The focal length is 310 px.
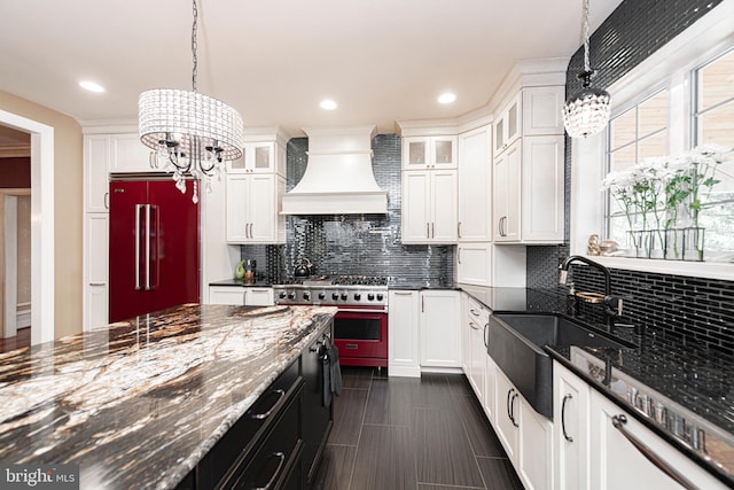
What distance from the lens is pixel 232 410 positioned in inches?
31.9

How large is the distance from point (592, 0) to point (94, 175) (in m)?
4.81

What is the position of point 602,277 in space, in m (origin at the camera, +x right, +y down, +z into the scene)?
(1.51, 0.21, 2.02)

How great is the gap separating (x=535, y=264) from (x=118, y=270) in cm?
439

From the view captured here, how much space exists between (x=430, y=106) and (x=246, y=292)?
2.76 m

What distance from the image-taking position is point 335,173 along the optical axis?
3650mm

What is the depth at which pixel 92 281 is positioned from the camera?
11.8ft

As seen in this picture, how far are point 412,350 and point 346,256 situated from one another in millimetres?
1380

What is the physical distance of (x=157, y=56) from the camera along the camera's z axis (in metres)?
2.35

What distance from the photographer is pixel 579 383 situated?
3.56ft

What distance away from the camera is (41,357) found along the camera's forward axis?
120 centimetres

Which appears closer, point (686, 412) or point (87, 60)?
point (686, 412)

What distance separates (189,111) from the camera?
1489 mm

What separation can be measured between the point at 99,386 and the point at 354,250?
310 cm

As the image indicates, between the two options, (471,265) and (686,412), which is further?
(471,265)

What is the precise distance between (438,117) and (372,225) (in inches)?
56.6

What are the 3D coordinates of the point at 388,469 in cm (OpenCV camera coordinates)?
(13, 136, 190)

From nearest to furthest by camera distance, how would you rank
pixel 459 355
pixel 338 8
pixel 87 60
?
pixel 338 8 → pixel 87 60 → pixel 459 355

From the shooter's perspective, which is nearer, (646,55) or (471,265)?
(646,55)

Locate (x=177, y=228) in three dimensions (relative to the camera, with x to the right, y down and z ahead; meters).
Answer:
(-2.13, -0.18, 3.53)

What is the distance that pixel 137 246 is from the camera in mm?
3465

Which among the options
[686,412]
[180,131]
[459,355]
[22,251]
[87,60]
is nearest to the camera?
[686,412]

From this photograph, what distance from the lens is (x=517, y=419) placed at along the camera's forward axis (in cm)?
165
